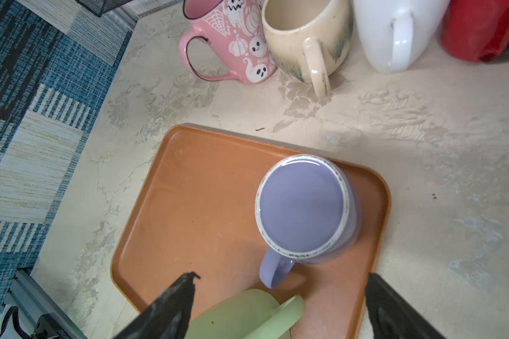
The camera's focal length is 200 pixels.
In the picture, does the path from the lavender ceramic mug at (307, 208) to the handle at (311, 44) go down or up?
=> Up.
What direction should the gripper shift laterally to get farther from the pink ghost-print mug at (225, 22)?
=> Right.
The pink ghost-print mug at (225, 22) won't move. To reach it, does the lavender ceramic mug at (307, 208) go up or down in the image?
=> Up.
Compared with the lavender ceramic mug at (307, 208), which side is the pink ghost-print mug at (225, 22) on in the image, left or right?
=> Left.
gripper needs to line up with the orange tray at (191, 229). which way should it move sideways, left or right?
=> Left.
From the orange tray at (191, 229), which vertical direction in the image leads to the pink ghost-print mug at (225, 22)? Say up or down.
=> Up.
